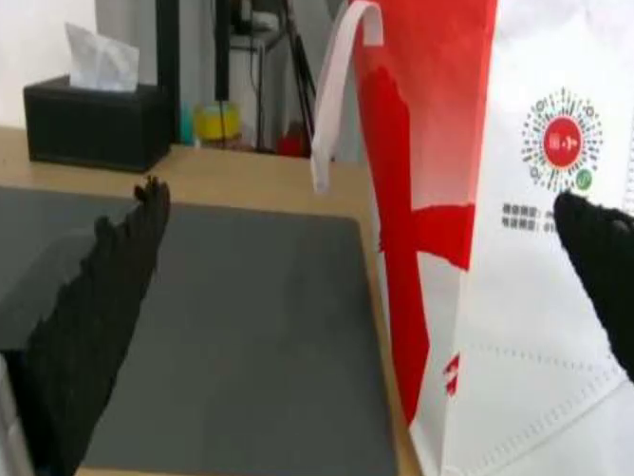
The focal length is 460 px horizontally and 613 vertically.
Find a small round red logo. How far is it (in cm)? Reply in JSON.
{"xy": [564, 134], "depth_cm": 26.1}
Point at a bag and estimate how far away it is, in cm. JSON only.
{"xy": [510, 15], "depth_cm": 25.5}
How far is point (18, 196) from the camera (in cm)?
64.7
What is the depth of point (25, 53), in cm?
88.5
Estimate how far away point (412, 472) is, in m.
0.342
